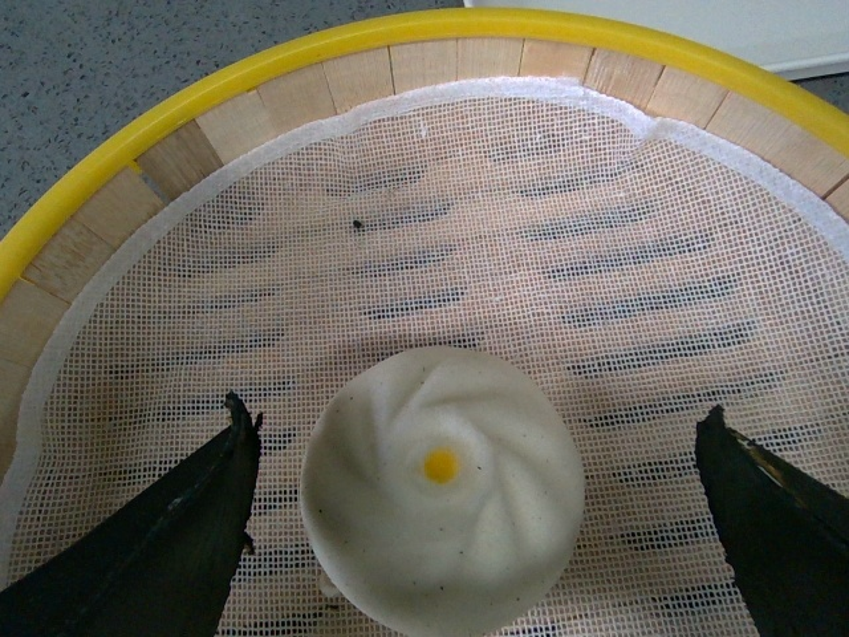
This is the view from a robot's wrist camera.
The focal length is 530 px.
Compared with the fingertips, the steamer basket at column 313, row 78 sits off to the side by 3.7 centimeters left.
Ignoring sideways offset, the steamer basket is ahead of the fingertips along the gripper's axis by 7.2 centimeters.
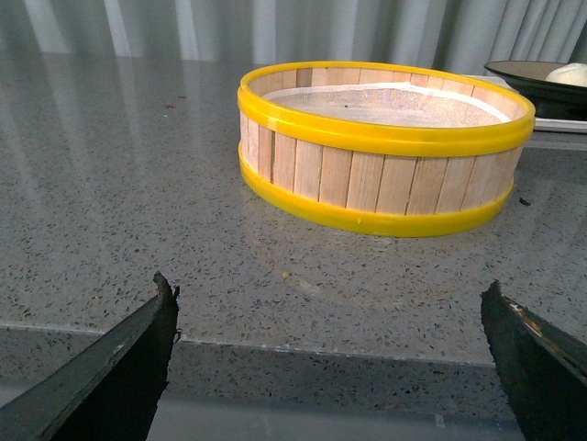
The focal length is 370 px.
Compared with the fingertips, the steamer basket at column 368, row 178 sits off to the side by 3.4 centimeters right.
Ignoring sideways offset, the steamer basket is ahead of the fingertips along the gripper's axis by 11.8 centimeters.
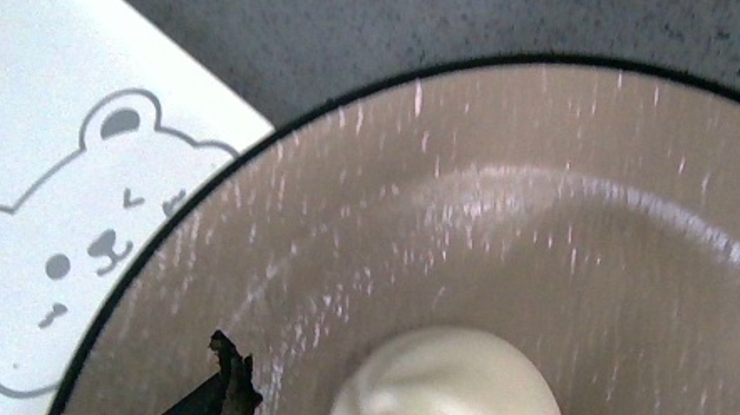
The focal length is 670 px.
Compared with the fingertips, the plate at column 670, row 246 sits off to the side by 4.3 centimeters right.
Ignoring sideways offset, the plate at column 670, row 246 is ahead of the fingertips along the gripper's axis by 6.5 centimeters.
